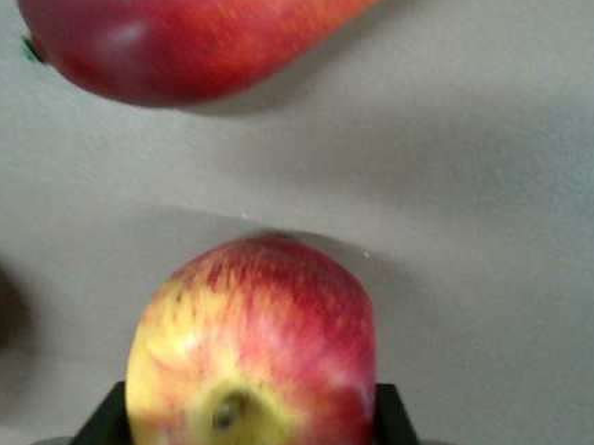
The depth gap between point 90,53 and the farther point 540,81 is 3.7 centimeters.
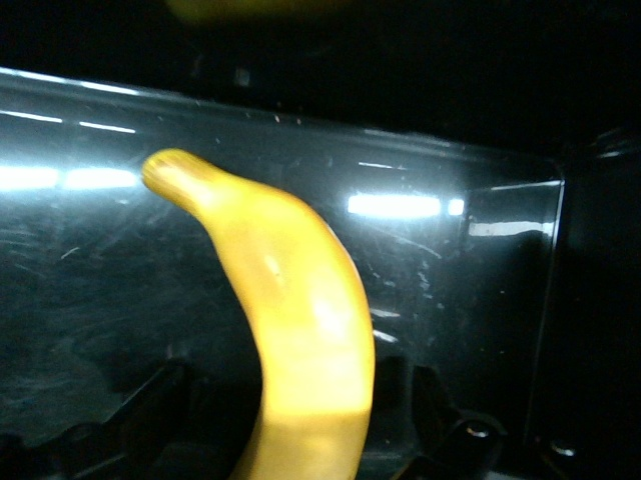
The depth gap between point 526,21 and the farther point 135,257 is 5.8 centimeters.
